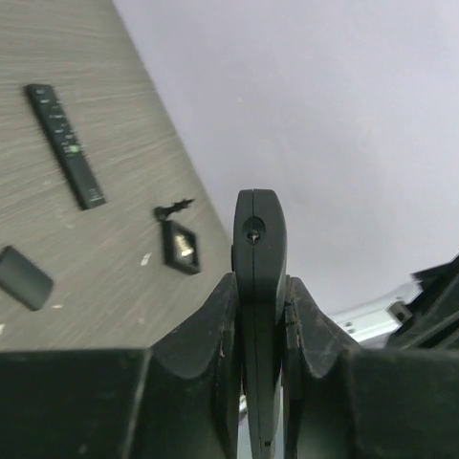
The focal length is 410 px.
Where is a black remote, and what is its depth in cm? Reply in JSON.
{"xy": [42, 98], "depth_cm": 46.7}
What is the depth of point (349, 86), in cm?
74.3
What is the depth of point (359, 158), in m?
0.78
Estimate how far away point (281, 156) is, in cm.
80.3
